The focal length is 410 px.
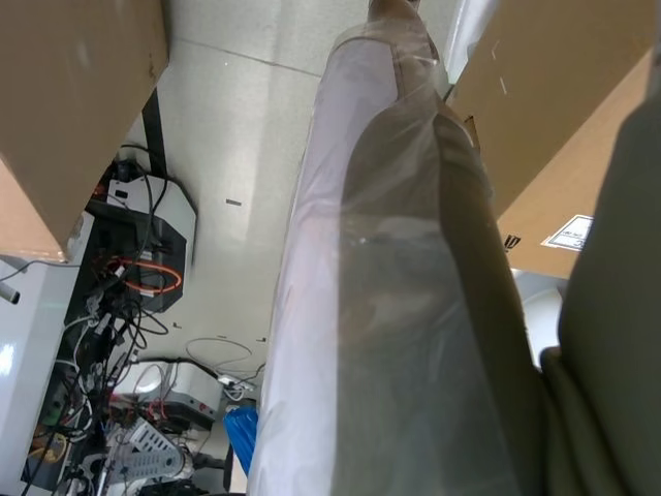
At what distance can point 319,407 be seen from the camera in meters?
0.09

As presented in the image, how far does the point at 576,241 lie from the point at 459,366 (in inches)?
19.33

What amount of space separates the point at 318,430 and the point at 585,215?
1.460ft

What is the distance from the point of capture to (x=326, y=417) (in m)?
0.09

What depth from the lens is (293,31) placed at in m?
0.65

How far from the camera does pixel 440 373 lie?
8.5 cm

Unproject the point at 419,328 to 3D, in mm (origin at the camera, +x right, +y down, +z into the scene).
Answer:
(18, 17, 86)

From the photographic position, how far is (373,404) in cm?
8.8

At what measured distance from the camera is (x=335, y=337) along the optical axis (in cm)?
9.1

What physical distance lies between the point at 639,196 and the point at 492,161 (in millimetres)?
425

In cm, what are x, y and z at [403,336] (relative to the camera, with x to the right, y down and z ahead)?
(1.5, 1.9, 8.7)

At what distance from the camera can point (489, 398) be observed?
3.36 inches

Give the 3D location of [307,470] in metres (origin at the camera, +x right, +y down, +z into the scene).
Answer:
(-0.006, 0.051, 0.093)

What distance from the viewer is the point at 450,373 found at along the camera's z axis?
0.281ft

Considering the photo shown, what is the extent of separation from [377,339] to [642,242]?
5.4 cm

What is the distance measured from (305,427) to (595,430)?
6.4 cm

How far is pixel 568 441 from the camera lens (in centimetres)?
9.0

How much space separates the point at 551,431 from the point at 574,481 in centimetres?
1.0
